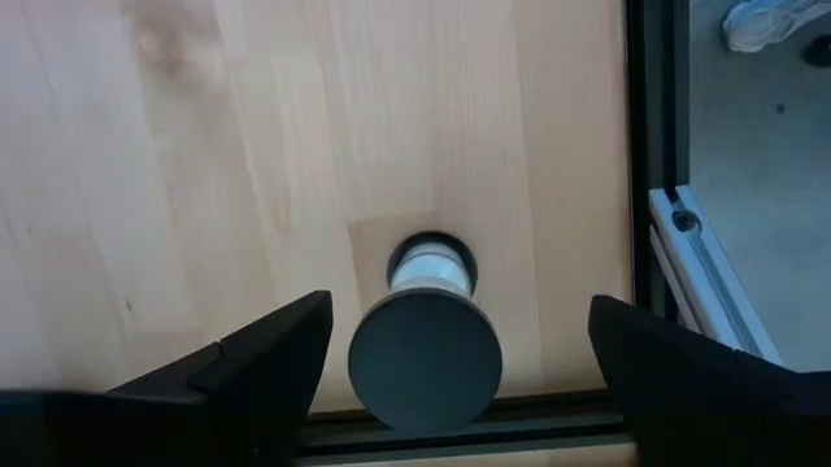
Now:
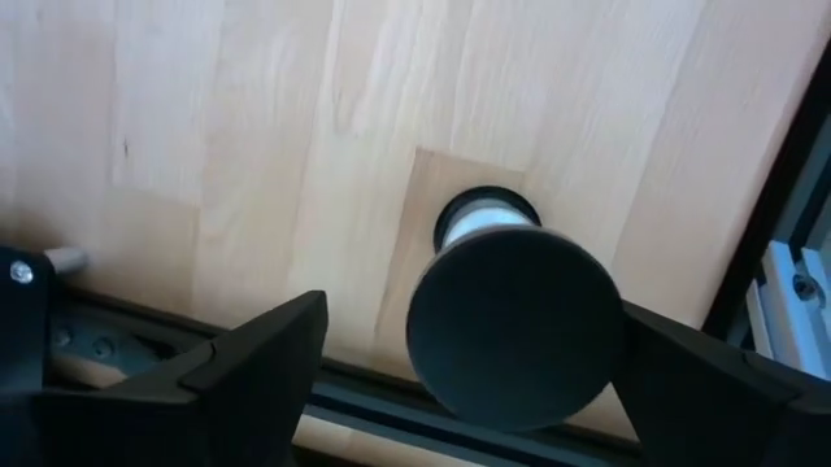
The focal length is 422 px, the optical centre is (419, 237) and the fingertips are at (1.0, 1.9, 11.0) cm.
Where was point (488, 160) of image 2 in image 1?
[404, 212]
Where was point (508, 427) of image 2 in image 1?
[439, 425]
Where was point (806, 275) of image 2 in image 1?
[683, 209]
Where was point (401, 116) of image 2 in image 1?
[325, 205]
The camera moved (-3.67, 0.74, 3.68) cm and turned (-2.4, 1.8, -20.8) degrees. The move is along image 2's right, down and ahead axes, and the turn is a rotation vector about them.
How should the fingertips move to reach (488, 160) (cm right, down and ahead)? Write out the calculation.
In image 1: (404, 212)
Lens distortion: small
Corrected for the turn = (404, 212) rotated by (2.4, -1.8, 20.8) degrees = (404, 188)
Parallax in x = 404 - 488 = -84 px
Pixels from centre = 404 - 419 = -15 px
Depth = (focal length · move right - pixels from centre · move ahead) / parallax = (422 · (-3.67) - (-15) · 3.68) / (-84) = (-1548.74 - (-55.2)) / (-84) = -1493.54 / (-84) = 17.8 cm
Right of the camera = (x - centre x) · depth / focal length = (488 - 419) · 17.8 / 422 = 2.9 cm
Down from the camera = (y - centre y) · depth / focal length = (160 - 237) · 17.8 / 422 = -3.2 cm
From the fingertips = (right, down, depth) - fingertips = (2.9, -3.2, 17.8) - (1.0, 1.9, 11.0) = (1.9, -5.1, 6.8) cm
Would closing now pinch that exact spot? no
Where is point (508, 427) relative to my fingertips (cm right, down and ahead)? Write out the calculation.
In image 1: (439, 425)
Lens distortion: small
Corrected for the turn = (439, 425) rotated by (2.4, -1.8, 20.8) degrees = (362, 397)
Parallax in x = 362 - 508 = -146 px
Pixels from centre = 362 - 419 = -57 px
Depth = (focal length · move right - pixels from centre · move ahead) / parallax = (422 · (-3.67) - (-57) · 3.68) / (-146) = (-1548.74 - (-209.76)) / (-146) = -1338.98 / (-146) = 9.2 cm
Right of the camera = (x - centre x) · depth / focal length = (508 - 419) · 9.2 / 422 = 1.9 cm
Down from the camera = (y - centre y) · depth / focal length = (427 - 237) · 9.2 / 422 = 4.1 cm
From the fingertips = (right, down, depth) - fingertips = (1.9, 4.1, 9.2) - (1.0, 1.9, 11.0) = (0.9, 2.2, -1.8) cm
Would closing now pinch that exact spot? maybe
